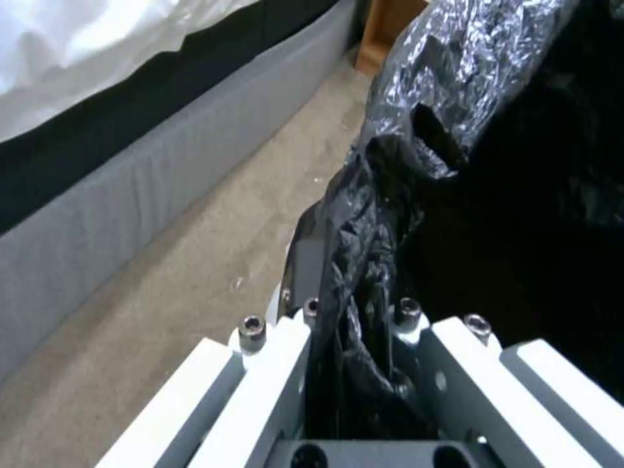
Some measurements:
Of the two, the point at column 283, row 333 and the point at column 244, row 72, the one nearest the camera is the point at column 283, row 333.
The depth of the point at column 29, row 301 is 41.4 centimeters.
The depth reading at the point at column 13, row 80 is 25.6 centimeters.
